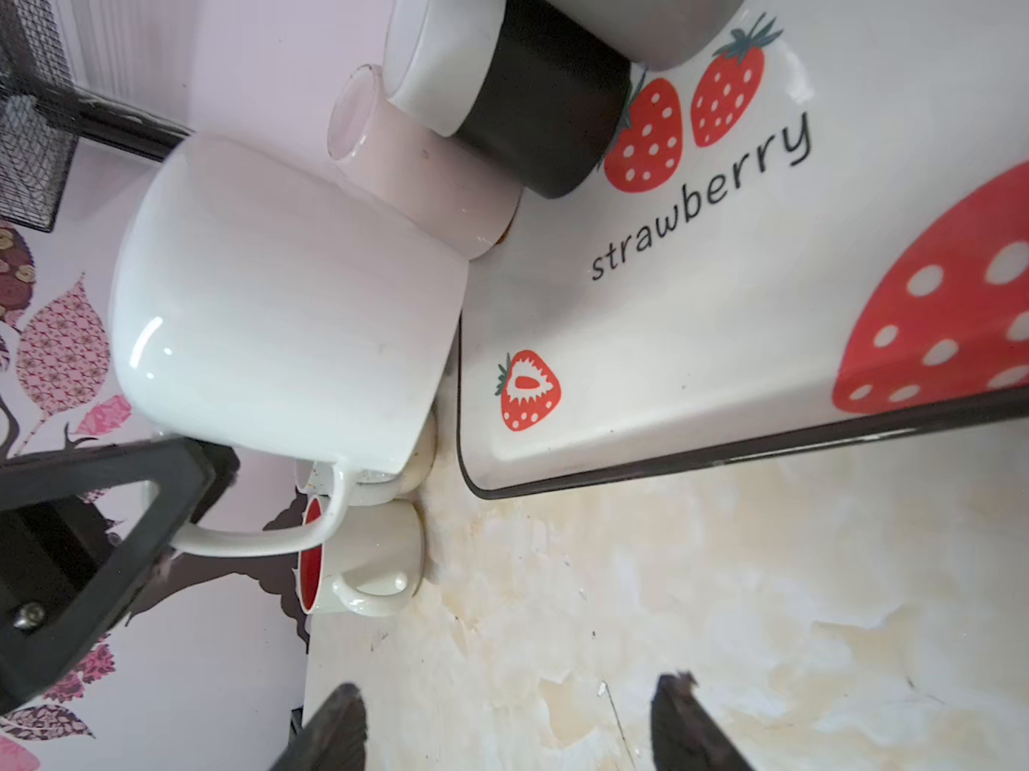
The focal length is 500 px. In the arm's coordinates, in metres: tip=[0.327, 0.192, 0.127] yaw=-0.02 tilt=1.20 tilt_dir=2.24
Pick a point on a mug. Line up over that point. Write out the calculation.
Mug: pixel (260, 257)
Spot straight below the gripper: (817, 666)
Offset right in the image ≈ -0.044 m
Offset up in the image ≈ 0.103 m
Image right, in the arm's axes = (cos(yaw), sin(yaw)) = (cos(-0.02), sin(-0.02)) = (1.000, -0.020)
Image up, in the arm's axes = (-sin(yaw), cos(yaw)) = (0.020, 1.000)
Move = offset right * image right + offset up * image up = -0.044 * (1.000, -0.020) + 0.103 * (0.020, 1.000) = (-0.042, 0.104) m
New position = tip + move = (0.327, 0.192) + (-0.042, 0.104) = (0.285, 0.296) m
Distance to move = sqrt((-0.042)^2 + 0.104^2) = 0.112 m
Lined up before moving (within 0.02 m)? 0.112 >= 0.02, so no
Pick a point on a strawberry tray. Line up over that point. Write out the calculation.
Strawberry tray: pixel (887, 229)
Spot straight below the gripper: (817, 666)
Offset right in the image ≈ 0.049 m
Offset up in the image ≈ 0.113 m
Image right, in the arm's axes = (cos(yaw), sin(yaw)) = (cos(-0.02), sin(-0.02)) = (1.000, -0.020)
Image up, in the arm's axes = (-sin(yaw), cos(yaw)) = (0.020, 1.000)
Move = offset right * image right + offset up * image up = 0.049 * (1.000, -0.020) + 0.113 * (0.020, 1.000) = (0.051, 0.112) m
New position = tip + move = (0.327, 0.192) + (0.051, 0.112) = (0.378, 0.304) m
Distance to move = sqrt(0.051^2 + 0.112^2) = 0.123 m
Lined up before moving (within 0.02 m)? 0.123 >= 0.02, so no
